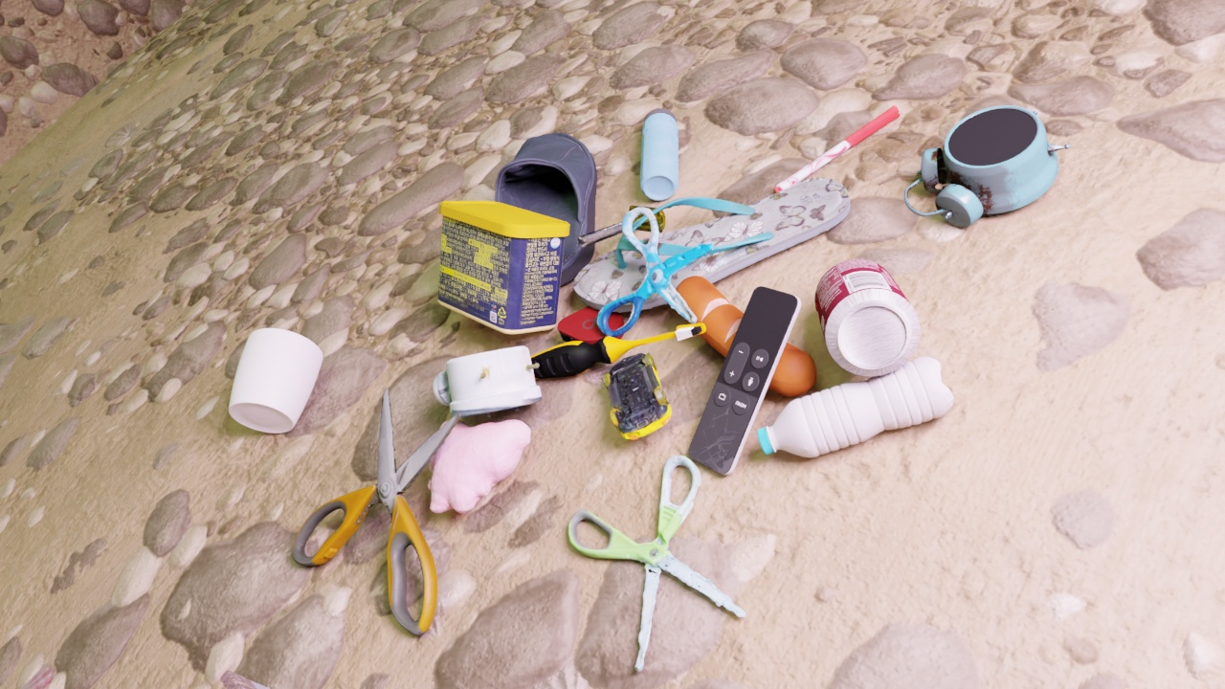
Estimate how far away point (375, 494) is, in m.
0.744
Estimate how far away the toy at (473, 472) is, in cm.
75.8
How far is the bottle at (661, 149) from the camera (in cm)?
94.8
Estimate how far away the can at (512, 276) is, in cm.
86.7
